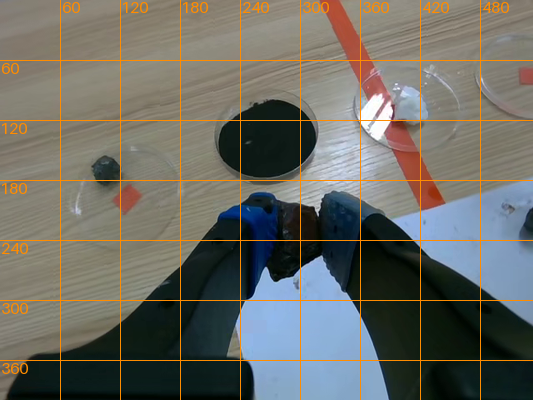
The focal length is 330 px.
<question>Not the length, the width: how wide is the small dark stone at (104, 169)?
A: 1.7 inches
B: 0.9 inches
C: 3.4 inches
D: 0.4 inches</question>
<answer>B: 0.9 inches</answer>
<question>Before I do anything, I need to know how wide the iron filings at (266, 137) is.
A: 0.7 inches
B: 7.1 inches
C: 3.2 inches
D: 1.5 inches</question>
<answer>C: 3.2 inches</answer>
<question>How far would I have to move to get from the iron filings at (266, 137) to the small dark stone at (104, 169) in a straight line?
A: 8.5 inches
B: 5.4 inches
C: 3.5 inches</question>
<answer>B: 5.4 inches</answer>
